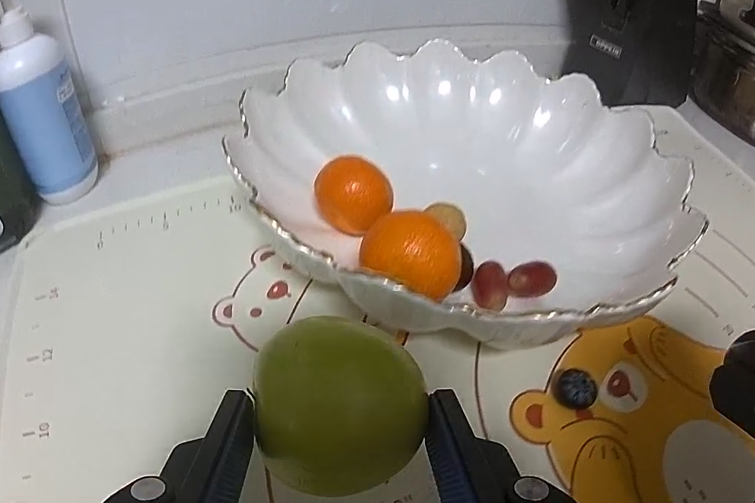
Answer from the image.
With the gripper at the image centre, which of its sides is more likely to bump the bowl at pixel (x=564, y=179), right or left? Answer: right
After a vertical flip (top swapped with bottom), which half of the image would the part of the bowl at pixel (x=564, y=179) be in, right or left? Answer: right
